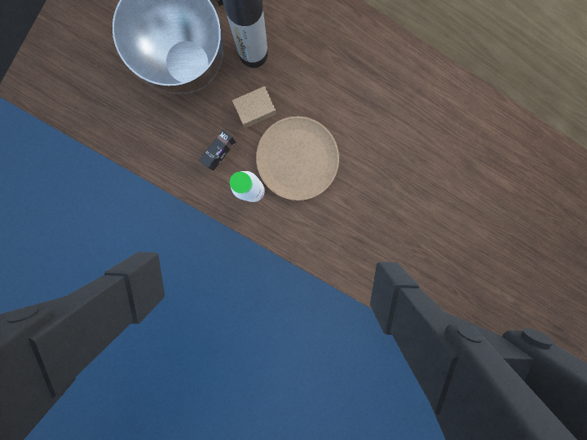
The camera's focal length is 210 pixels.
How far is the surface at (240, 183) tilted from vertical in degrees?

90

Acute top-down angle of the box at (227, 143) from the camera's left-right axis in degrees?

52

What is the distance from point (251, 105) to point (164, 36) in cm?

20

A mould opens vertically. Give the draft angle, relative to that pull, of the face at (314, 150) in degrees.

90

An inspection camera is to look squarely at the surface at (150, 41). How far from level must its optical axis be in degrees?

46

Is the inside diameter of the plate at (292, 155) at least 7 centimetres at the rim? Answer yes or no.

yes

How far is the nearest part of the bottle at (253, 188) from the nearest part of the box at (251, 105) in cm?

10

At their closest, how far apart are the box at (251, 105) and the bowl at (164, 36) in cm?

4

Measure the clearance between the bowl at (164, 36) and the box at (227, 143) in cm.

7

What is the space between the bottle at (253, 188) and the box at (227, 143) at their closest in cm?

6

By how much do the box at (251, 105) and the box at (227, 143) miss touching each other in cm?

3

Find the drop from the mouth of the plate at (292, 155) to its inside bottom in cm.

1

